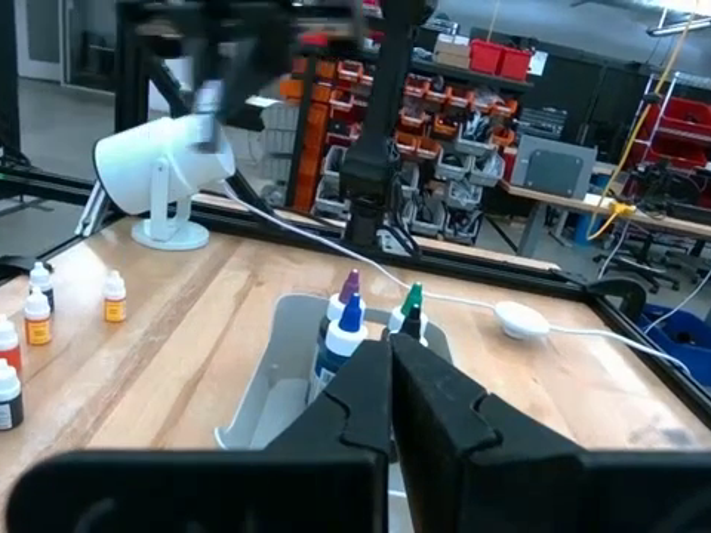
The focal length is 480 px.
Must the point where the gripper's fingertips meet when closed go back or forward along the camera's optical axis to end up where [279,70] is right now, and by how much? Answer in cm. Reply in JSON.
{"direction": "forward", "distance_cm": 23.6}

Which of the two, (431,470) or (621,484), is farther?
(431,470)

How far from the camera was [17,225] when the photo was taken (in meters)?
2.477

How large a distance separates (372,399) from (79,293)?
49.9 centimetres

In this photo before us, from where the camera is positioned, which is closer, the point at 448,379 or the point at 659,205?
the point at 448,379

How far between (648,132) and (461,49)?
2243 millimetres

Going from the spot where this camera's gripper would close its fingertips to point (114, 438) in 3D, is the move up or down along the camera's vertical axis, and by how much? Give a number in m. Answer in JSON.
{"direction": "down", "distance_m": 0.098}

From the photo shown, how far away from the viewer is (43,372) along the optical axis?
1.198ft

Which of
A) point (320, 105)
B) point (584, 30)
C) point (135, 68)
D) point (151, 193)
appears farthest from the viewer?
point (584, 30)

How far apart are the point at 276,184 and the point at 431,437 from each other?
2.671 meters

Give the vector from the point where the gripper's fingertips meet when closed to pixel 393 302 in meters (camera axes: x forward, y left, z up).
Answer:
(0.504, -0.040, -0.027)

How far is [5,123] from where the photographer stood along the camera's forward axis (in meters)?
0.707

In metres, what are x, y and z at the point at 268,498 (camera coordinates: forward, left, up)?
(0.035, 0.006, -0.017)

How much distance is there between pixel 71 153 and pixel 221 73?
3.441 metres

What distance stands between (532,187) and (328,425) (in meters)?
2.286

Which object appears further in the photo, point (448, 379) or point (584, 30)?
point (584, 30)

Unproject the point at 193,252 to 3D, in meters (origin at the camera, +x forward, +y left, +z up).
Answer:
(0.636, 0.216, 0.019)

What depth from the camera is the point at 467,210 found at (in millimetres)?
2230

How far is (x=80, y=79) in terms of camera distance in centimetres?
440.3

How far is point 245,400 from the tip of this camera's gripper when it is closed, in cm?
24.1

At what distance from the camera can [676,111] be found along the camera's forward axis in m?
3.500

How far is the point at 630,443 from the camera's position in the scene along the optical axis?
43.3 cm

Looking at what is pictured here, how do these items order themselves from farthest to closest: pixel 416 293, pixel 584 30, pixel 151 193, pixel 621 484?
pixel 584 30 > pixel 151 193 > pixel 416 293 > pixel 621 484

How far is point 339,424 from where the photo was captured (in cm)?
6.4

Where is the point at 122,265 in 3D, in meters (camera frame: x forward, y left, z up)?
(0.557, 0.274, 0.001)

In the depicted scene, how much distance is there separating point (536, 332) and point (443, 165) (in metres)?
1.670

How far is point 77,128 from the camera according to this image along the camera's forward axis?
370.5cm
